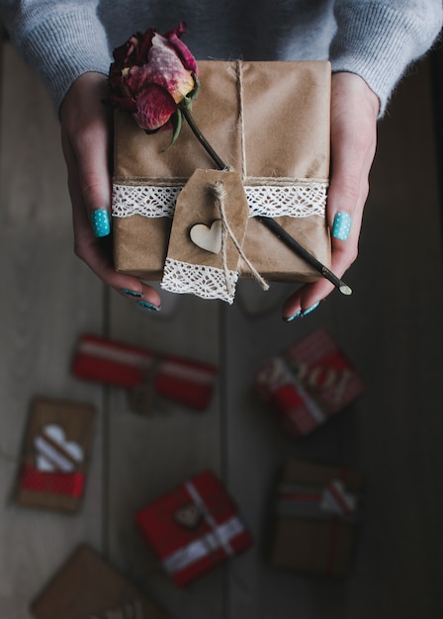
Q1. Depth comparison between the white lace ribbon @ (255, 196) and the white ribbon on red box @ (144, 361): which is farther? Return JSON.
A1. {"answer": "white ribbon on red box"}

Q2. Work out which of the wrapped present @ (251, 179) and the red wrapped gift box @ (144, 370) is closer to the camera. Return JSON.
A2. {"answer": "wrapped present"}

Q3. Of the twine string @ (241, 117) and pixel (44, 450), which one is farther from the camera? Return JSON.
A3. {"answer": "pixel (44, 450)"}

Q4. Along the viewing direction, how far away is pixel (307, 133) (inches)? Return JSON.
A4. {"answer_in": 28.9}

